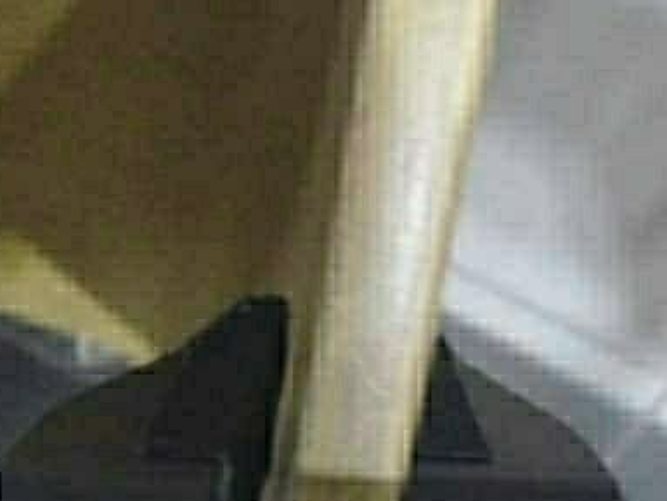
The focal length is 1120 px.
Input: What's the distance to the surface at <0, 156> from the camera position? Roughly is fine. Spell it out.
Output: five hundred two millimetres
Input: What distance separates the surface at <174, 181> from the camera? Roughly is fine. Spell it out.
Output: four hundred eighty-three millimetres
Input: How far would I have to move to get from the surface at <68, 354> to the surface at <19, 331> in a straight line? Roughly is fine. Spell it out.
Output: fifty-one millimetres
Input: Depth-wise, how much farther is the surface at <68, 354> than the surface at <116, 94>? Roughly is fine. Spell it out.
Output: six hundred eleven millimetres
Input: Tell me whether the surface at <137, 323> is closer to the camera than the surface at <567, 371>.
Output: yes
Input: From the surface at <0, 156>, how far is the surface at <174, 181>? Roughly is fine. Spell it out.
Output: eighty-three millimetres
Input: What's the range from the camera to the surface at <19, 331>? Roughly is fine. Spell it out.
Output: one thousand seventy-two millimetres
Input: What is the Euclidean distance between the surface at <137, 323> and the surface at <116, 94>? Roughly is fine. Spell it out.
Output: one hundred twelve millimetres
